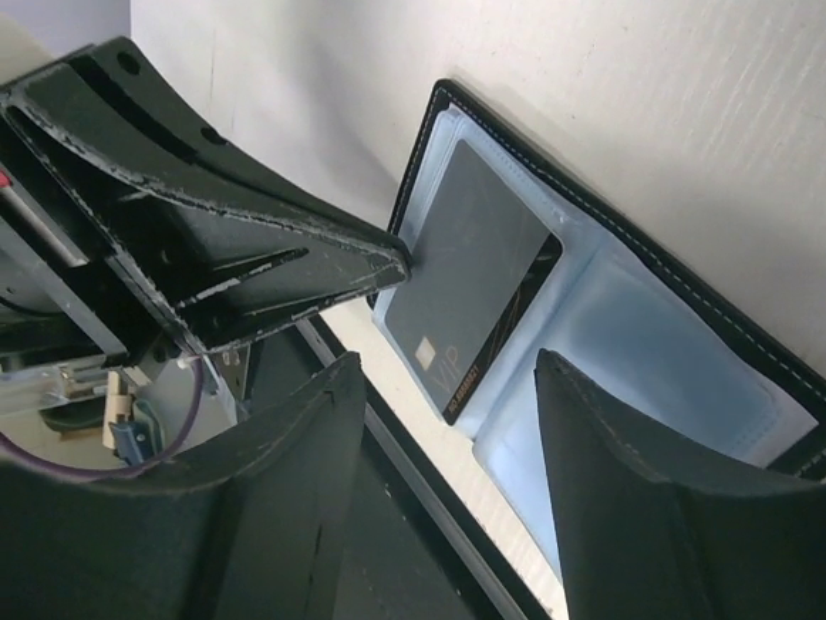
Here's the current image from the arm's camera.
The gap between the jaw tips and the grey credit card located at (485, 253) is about 1.7 in.
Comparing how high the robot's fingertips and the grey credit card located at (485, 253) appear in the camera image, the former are lower.
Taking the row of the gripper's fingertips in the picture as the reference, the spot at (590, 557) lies below it.
